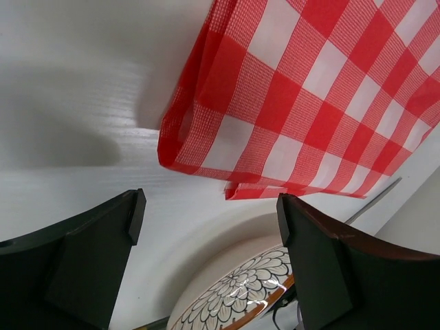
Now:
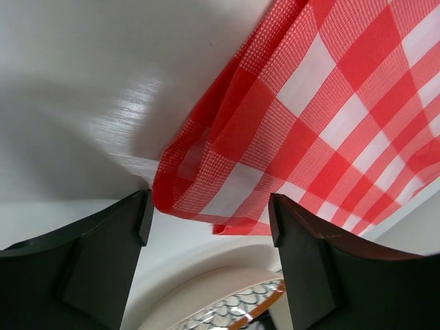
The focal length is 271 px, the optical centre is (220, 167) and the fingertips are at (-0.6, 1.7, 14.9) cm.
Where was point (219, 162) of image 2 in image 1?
[207, 115]
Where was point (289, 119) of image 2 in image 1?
[266, 72]
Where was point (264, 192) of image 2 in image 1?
[260, 146]
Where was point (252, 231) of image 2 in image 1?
[263, 193]
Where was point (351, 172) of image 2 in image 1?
[346, 120]
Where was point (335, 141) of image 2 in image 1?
[320, 90]
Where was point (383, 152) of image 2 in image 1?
[375, 98]
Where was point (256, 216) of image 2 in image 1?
[258, 170]
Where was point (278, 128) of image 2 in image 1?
[257, 81]
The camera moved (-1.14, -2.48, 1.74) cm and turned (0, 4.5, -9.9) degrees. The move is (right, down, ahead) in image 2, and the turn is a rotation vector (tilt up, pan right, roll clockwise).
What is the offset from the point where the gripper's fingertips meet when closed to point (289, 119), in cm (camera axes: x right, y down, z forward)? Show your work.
Same point in image 1: (266, 72)
Lens distortion: small
Corrected for the turn = (266, 72) rotated by (0, -4.5, 9.9) degrees = (260, 81)
Parallax in y = 81 - 119 = -38 px
Pixels from centre = 81 - 167 = -86 px
Depth = (focal length * move down - pixels from centre * move ahead) / parallax = (271 * (-2.48) - (-86) * 1.74) / (-38) = (-672.08 - (-149.64)) / (-38) = -522.44 / (-38) = 13.7 cm
Right of the camera = (x - centre x) * depth / focal length = (289 - 220) * 13.7 / 271 = 3.5 cm
Down from the camera = (y - centre y) * depth / focal length = (119 - 167) * 13.7 / 271 = -2.4 cm
Offset = (right, down, depth) - fingertips = (3.5, -2.4, 13.7) - (-0.6, 1.7, 14.9) = (4.1, -4.1, -1.2) cm
Between the fingers? no
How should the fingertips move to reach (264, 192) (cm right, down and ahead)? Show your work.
Same point in image 1: (260, 146)
Lens distortion: small
Corrected for the turn = (260, 146) rotated by (0, -4.5, 9.9) degrees = (242, 151)
Parallax in y = 151 - 192 = -41 px
Pixels from centre = 151 - 167 = -16 px
Depth = (focal length * move down - pixels from centre * move ahead) / parallax = (271 * (-2.48) - (-16) * 1.74) / (-41) = (-672.08 - (-27.84)) / (-41) = -644.24 / (-41) = 15.7 cm
Right of the camera = (x - centre x) * depth / focal length = (264 - 220) * 15.7 / 271 = 2.5 cm
Down from the camera = (y - centre y) * depth / focal length = (192 - 167) * 15.7 / 271 = 1.4 cm
Offset = (right, down, depth) - fingertips = (2.5, 1.4, 15.7) - (-0.6, 1.7, 14.9) = (3.1, -0.3, 0.8) cm
Between the fingers? maybe
